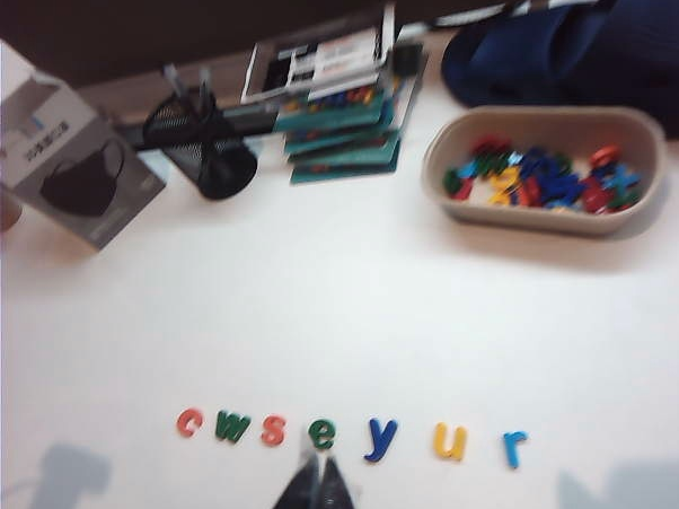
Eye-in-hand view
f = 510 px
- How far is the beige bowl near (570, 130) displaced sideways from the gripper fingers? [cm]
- right 17.9 centimetres
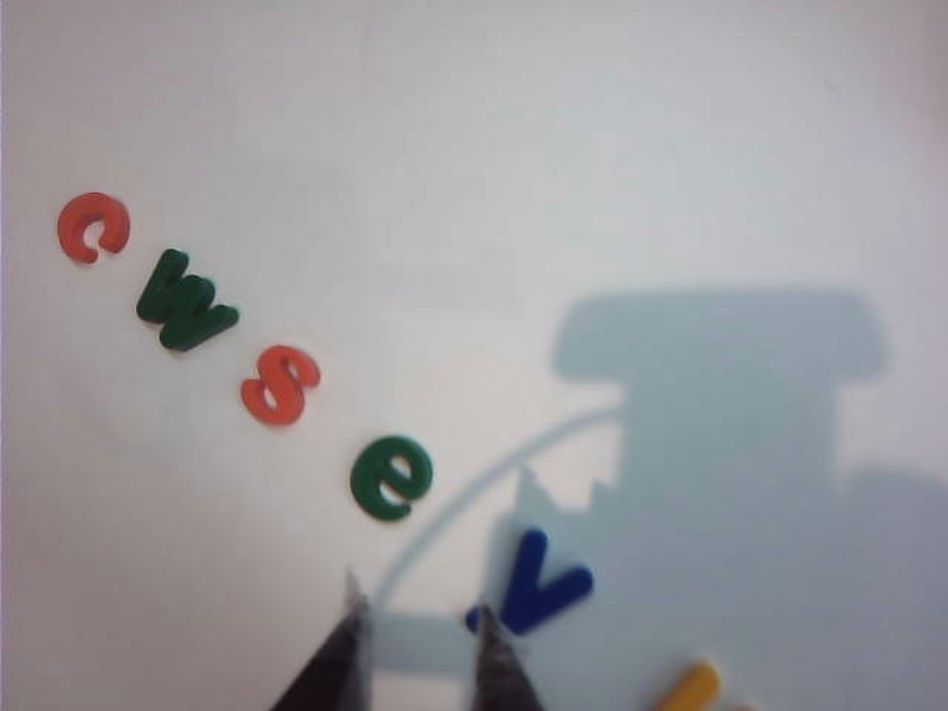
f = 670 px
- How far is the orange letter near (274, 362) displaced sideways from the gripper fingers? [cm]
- left 5.7 centimetres
